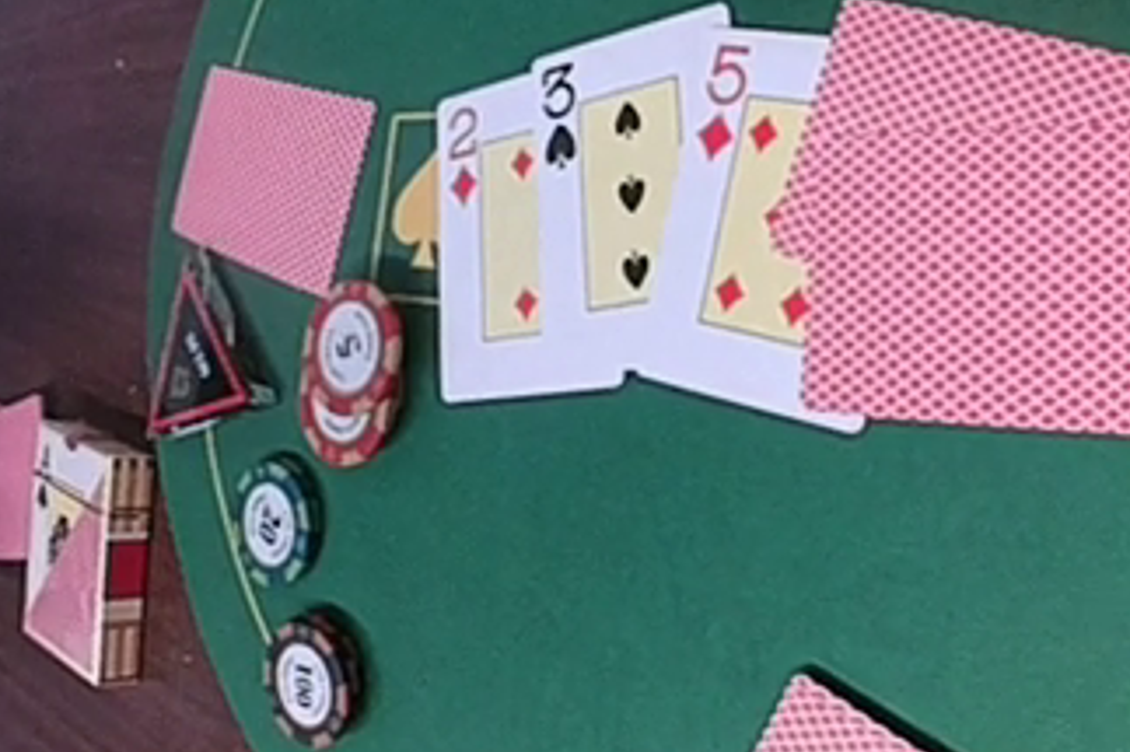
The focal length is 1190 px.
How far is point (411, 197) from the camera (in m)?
0.344
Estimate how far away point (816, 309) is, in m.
0.268
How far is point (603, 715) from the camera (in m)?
0.290
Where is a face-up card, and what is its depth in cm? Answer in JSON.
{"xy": [498, 309], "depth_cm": 32.0}
